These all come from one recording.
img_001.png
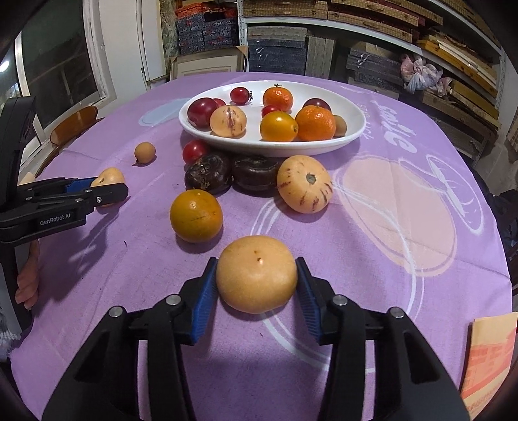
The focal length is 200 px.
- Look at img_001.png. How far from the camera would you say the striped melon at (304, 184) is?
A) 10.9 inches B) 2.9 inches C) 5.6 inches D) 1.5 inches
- C
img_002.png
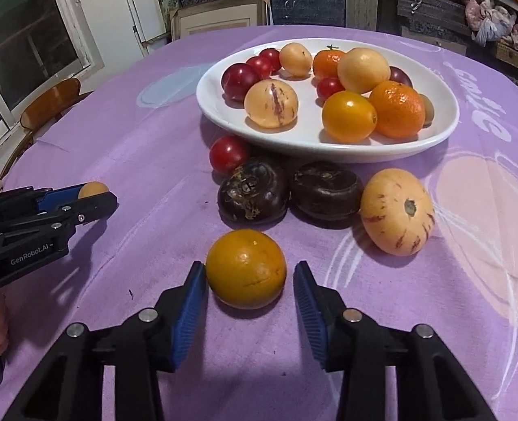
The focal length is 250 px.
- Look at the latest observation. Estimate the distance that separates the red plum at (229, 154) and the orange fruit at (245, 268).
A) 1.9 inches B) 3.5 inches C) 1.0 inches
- B
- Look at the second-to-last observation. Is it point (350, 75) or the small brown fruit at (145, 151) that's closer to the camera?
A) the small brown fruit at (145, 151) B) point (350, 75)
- A
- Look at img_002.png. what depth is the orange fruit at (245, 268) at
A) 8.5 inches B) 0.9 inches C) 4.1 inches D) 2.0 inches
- C
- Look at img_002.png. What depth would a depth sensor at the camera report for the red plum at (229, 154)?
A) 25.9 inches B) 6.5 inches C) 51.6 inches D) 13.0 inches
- B
